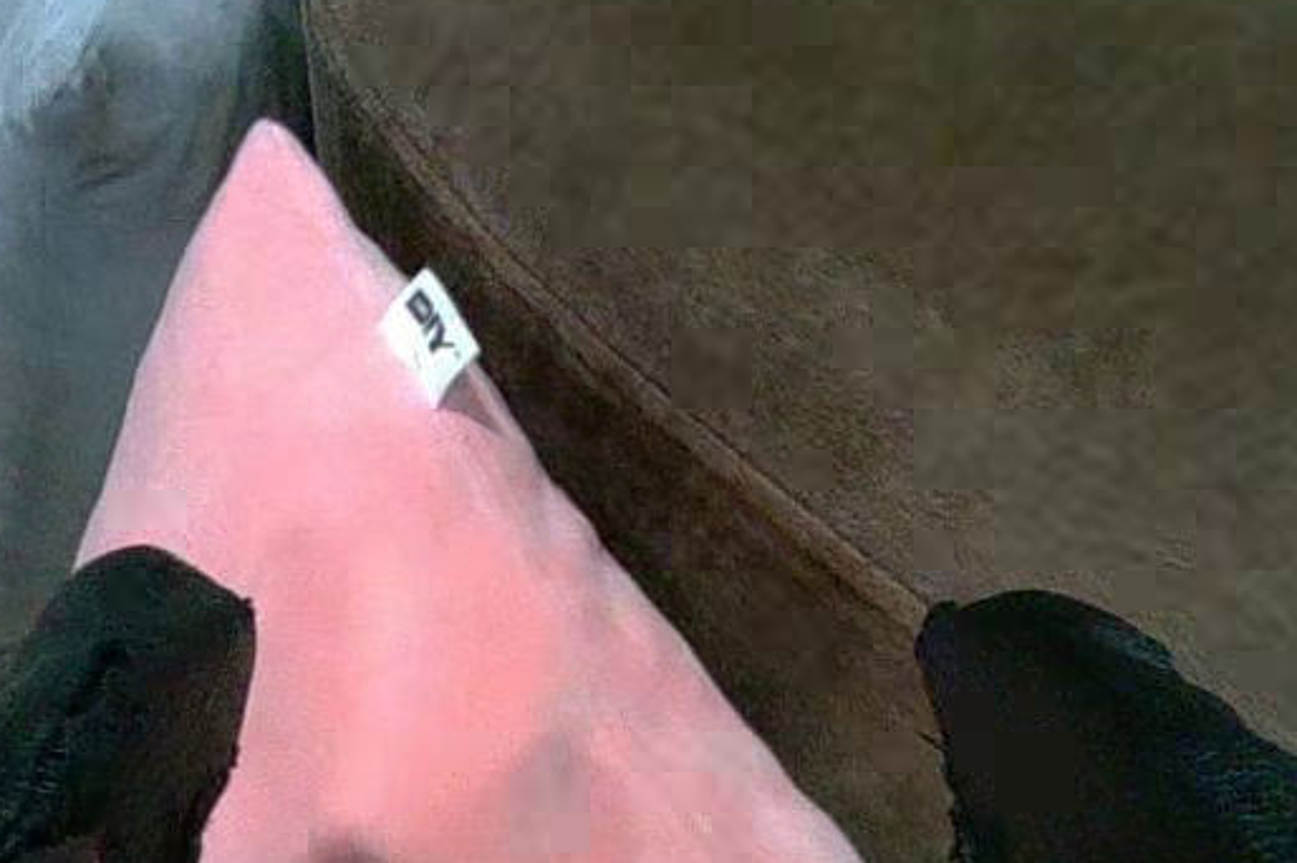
gripper opening for the white tag at (422, 326) (inches) = 0.6
